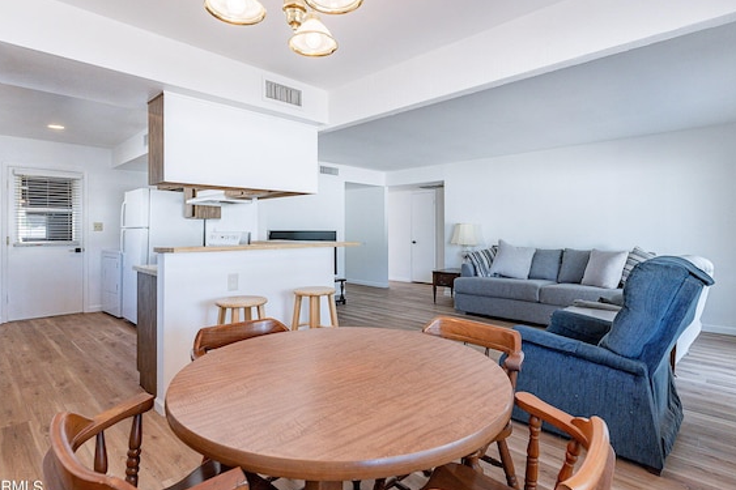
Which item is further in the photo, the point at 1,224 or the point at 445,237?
the point at 445,237

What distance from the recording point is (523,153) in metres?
6.03

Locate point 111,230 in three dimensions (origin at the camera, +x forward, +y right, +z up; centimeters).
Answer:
(584, -381, 22)

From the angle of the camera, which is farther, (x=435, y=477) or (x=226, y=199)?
(x=226, y=199)

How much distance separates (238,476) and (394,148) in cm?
523

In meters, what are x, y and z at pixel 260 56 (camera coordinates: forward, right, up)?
(2.73, -0.76, 1.33)

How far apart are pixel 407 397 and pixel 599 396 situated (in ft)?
5.06

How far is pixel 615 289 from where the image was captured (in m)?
4.50

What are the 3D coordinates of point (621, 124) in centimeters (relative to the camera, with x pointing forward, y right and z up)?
(443, 287, 137)

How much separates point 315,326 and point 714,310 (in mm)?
4658

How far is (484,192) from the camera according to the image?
21.4ft

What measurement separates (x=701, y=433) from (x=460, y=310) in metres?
3.31

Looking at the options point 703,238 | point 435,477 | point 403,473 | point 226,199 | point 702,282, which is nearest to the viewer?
point 403,473

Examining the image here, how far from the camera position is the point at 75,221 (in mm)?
5519

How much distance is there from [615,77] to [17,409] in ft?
15.9

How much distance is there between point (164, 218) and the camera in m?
4.86

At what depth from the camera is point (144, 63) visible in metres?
2.38

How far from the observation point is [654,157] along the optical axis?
4.91 meters

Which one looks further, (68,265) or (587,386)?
(68,265)

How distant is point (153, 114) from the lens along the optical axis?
271 centimetres

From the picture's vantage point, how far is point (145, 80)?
7.95 ft

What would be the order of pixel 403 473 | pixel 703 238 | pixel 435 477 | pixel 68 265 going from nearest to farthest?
1. pixel 403 473
2. pixel 435 477
3. pixel 703 238
4. pixel 68 265

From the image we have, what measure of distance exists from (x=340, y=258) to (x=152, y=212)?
3.25 metres
